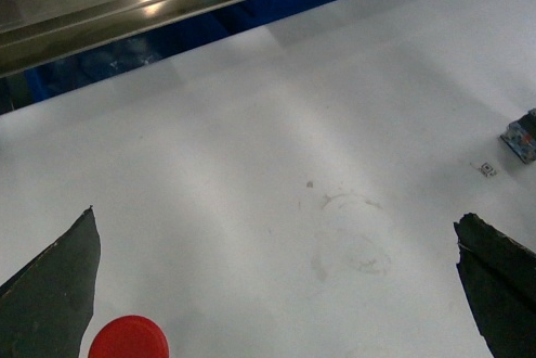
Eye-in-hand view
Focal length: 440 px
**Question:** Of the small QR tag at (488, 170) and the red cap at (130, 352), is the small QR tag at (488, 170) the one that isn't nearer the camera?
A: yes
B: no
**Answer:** A: yes

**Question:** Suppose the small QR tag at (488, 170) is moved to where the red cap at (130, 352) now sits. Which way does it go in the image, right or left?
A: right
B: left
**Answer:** B: left

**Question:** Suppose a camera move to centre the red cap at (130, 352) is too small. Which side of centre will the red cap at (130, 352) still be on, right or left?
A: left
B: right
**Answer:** A: left

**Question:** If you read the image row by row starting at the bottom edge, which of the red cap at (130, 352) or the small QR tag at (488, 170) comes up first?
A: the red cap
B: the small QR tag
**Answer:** A: the red cap

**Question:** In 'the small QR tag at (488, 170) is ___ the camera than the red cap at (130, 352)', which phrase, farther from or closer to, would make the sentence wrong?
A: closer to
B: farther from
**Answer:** A: closer to

